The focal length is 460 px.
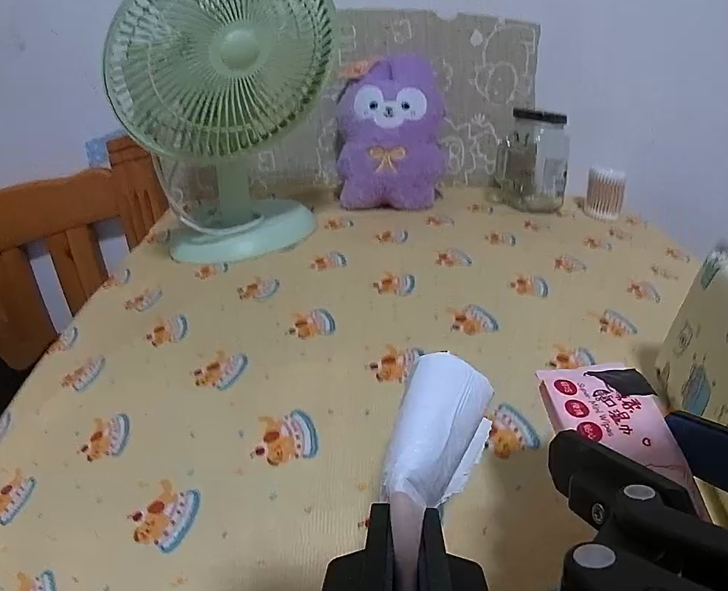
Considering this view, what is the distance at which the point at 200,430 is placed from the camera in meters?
0.243

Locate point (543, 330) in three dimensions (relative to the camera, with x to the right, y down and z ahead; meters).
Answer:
(0.133, 0.022, 0.319)

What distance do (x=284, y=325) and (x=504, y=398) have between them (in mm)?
171

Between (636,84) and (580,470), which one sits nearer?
(580,470)

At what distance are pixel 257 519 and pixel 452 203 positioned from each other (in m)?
0.516

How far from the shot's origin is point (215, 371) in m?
0.294

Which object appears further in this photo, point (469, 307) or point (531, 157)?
point (531, 157)

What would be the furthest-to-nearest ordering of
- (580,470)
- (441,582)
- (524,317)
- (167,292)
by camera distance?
1. (167,292)
2. (524,317)
3. (580,470)
4. (441,582)

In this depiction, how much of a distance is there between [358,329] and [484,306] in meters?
0.102

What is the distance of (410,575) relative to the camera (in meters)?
0.090

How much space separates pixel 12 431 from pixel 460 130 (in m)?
0.659

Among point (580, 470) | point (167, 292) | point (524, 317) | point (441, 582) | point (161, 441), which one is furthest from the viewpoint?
point (167, 292)

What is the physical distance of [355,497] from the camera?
198mm

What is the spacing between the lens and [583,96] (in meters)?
0.620

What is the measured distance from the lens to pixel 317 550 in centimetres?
17.2

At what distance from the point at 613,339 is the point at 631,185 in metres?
0.523

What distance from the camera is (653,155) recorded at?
0.657 m

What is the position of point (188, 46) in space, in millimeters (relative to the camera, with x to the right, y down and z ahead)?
(-147, -219, 324)

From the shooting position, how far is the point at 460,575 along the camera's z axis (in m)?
0.078

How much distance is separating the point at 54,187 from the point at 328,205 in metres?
0.459

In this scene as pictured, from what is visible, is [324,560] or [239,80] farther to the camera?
[239,80]

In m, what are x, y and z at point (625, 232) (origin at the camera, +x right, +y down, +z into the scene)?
(0.341, -0.101, 0.535)

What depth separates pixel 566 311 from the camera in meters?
0.346
